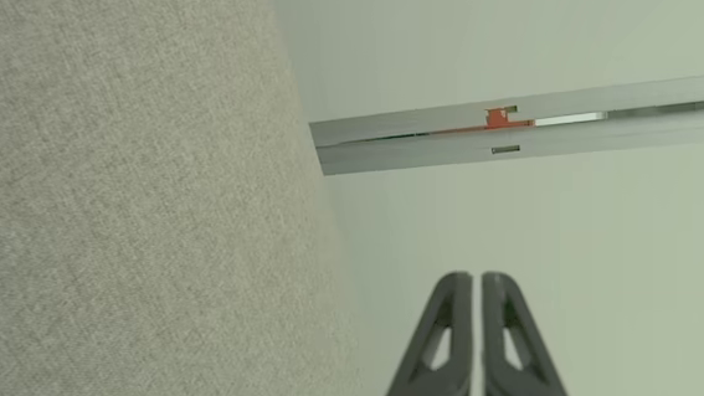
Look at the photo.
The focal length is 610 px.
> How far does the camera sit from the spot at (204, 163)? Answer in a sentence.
The spot at (204, 163) is at a depth of 28.5 centimetres.
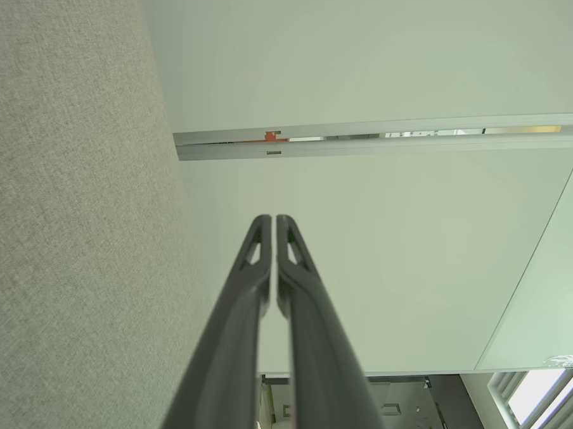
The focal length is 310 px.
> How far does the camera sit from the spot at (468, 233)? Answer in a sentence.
The spot at (468, 233) is at a depth of 86.6 centimetres.
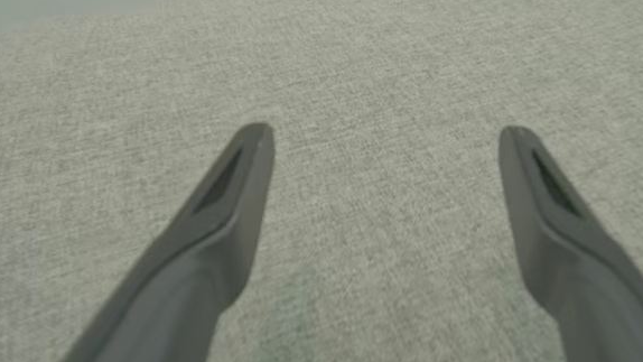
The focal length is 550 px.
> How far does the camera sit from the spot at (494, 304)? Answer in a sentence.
The spot at (494, 304) is at a depth of 11.7 centimetres.
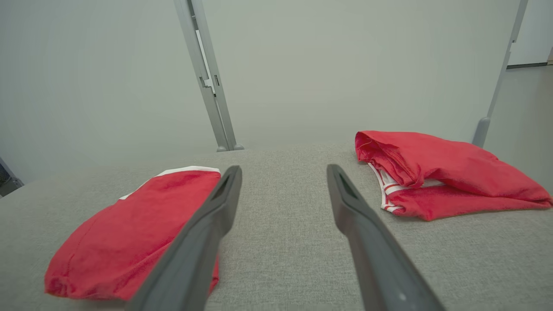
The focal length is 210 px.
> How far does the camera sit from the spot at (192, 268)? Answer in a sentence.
The spot at (192, 268) is at a depth of 6.2 centimetres.
